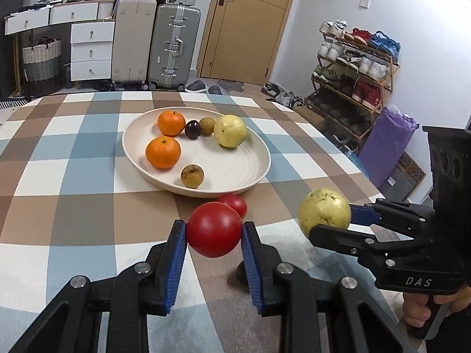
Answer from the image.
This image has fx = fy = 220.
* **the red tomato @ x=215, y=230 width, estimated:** 3.0 cm
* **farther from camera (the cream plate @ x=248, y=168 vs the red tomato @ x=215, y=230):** The cream plate
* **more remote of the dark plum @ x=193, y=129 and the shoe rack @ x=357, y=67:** The shoe rack
